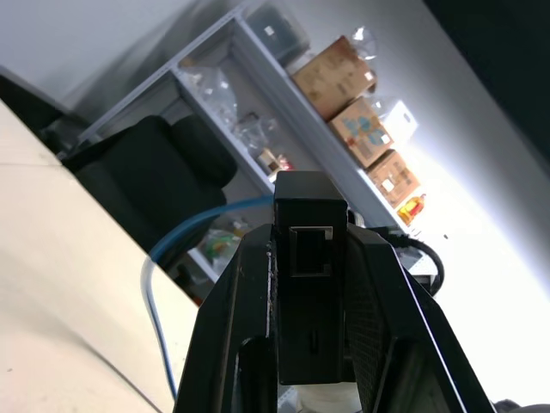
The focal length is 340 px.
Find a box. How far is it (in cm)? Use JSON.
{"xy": [309, 292], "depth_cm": 9.4}
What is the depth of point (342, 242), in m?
0.092
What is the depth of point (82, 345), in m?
0.304
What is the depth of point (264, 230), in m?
0.092
